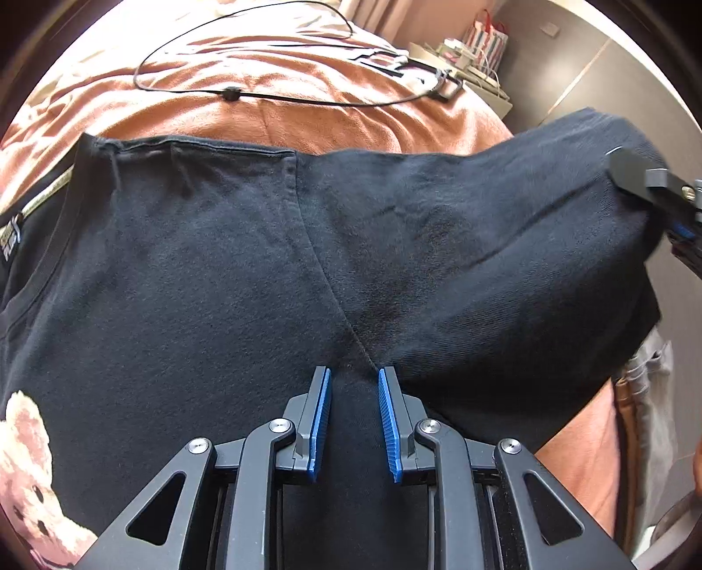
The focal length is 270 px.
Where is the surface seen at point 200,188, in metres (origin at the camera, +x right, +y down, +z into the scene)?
(-0.088, -0.067, 0.128)

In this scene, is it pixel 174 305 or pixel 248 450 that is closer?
pixel 248 450

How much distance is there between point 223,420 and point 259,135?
0.568 ft

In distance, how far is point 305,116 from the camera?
0.534 ft

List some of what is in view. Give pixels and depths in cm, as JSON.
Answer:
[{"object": "orange blanket", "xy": [307, 119], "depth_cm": 16.4}, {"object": "black T-shirt", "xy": [198, 272], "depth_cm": 11.2}]

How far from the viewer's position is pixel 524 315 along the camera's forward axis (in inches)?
3.33

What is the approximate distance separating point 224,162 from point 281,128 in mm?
51

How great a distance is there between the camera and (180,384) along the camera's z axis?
3.65 inches

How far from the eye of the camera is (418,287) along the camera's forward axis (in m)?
0.123

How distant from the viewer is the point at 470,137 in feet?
0.705

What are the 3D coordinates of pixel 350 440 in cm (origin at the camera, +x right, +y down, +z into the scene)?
(-0.1, 5.8, 10.4)

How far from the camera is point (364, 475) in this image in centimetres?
9.9

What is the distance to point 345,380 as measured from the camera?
115mm

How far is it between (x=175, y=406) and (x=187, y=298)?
4.8cm

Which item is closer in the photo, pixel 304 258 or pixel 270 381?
pixel 270 381

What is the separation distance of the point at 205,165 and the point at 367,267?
0.384 feet

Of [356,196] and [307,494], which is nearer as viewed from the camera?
[307,494]

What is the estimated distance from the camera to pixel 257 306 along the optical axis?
0.385 ft
